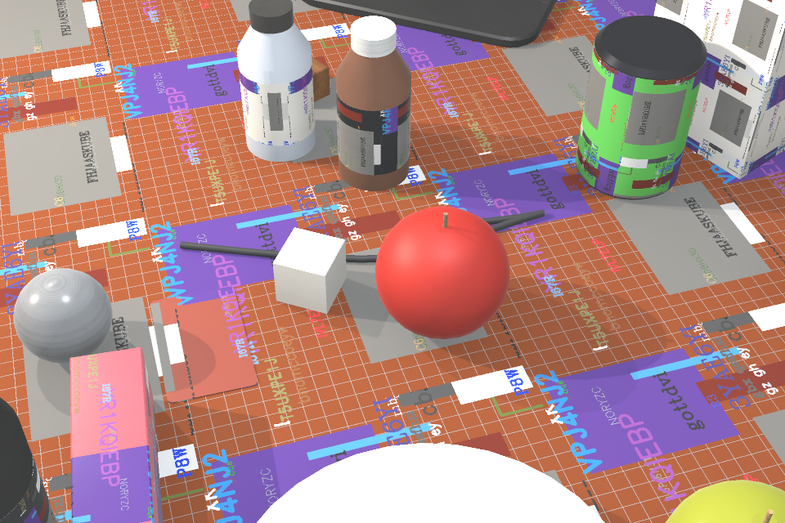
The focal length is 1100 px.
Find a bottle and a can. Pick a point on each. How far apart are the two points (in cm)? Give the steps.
Bottle: pixel (276, 83), depth: about 76.0 cm
Can: pixel (639, 105), depth: about 71.9 cm
Offset across the image: about 24.3 cm
Depth offset = 76.0 - 71.9 = 4.1 cm
Distance = sqrt(offset across the image^2 + depth offset^2) = sqrt(24.3^2 + 4.1^2) = 24.6 cm
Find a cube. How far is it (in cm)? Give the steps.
Pixel: (310, 270)
Edges: (300, 306), (318, 234)
Apparent size = sqrt((318 - 300)^2 + (306 - 234)^2) = 74 px
True size: about 4.7 cm
Depth = focal length * true size / apparent size = 1100 * 4.7 / 74 = 69.9 cm
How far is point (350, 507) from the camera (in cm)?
57.9
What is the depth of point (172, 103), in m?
0.859
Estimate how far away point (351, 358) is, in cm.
67.2
